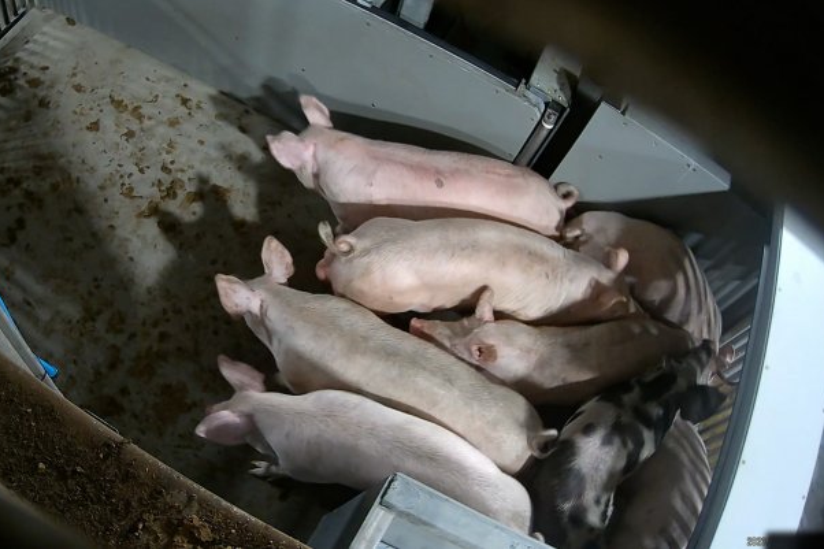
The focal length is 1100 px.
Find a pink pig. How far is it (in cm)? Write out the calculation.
Location: (357, 444)
Edge pixels: (212, 405), (530, 499)
Size in pixels = √((530 − 212)² + (499 − 405)²) = 332 px
Physical size ≈ 112.9 cm
Distance = focal length × physical size / size in pixels = 1100 × 112.9 / 332 = 374.1 cm
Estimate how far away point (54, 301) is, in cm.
453.8
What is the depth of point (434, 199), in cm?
432.1
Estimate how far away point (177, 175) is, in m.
4.875
